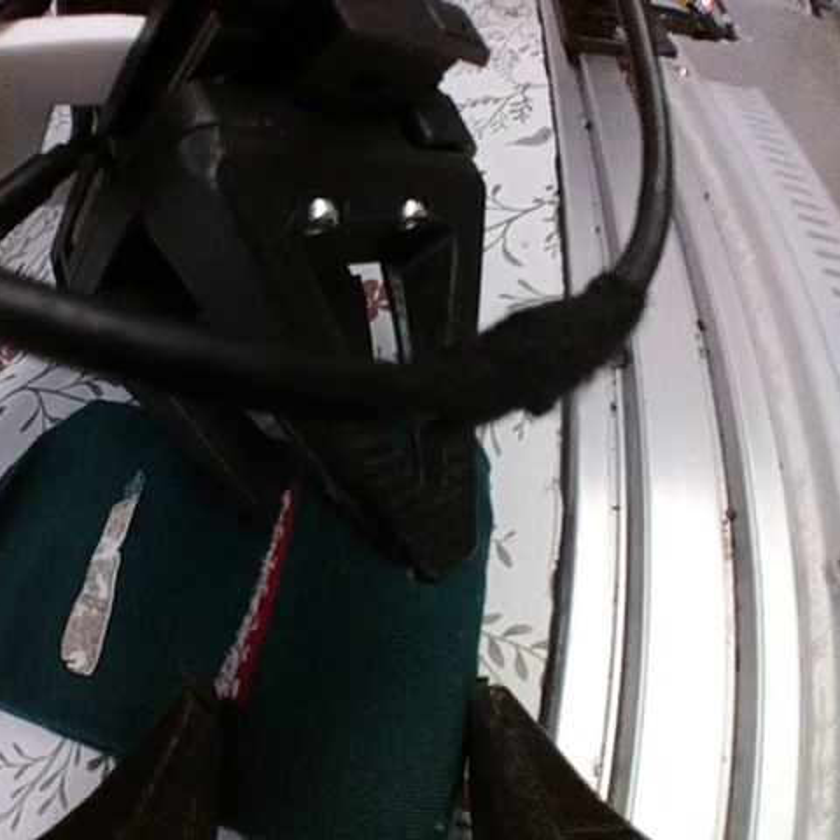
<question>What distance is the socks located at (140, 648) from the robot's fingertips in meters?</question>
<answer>0.053 meters from the fingertips.</answer>
